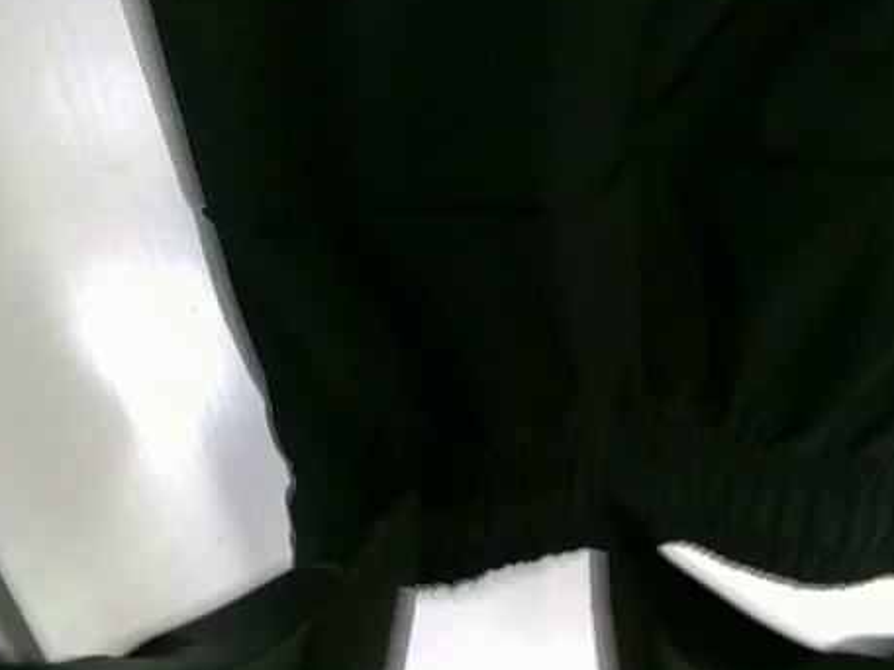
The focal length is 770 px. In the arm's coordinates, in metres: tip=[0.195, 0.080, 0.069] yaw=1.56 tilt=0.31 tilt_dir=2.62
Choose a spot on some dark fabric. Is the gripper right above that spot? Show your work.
Dark fabric: pixel (704, 234)
Going straight down, the gripper lands at: (487, 416)
Gap right in the image: about 0.051 m
Gap up in the image: about 0.035 m
Image right, in the arm's axes = (cos(yaw), sin(yaw)) = (cos(1.56), sin(1.56)) = (0.011, 1.000)
Image up, in the arm's axes = (-sin(yaw), cos(yaw)) = (-1.000, 0.011)
Move = gap right * image right + gap up * image up = 0.051 * (0.011, 1.000) + 0.035 * (-1.000, 0.011) = (-0.034, 0.051) m
New position = tip + move = (0.195, 0.080) + (-0.034, 0.051) = (0.161, 0.131) m
Distance to move = sqrt((-0.034)^2 + 0.051^2) = 0.061 m
Lined up (within 0.02 m)? 0.061 >= 0.02, so no
